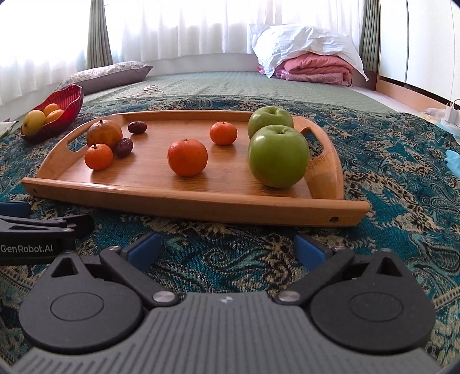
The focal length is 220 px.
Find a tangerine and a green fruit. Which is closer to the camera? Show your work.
Tangerine: at (187, 155), depth: about 19.9 cm
Green fruit: at (278, 152), depth: about 17.1 cm
Comparison: 17.1 < 19.9
Closer to the camera: green fruit
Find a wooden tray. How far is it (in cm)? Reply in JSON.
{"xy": [130, 175], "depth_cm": 21.9}
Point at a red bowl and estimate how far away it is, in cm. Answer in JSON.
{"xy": [69, 97], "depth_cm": 47.5}
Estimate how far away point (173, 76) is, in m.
1.290
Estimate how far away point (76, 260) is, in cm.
6.7
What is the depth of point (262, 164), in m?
0.181
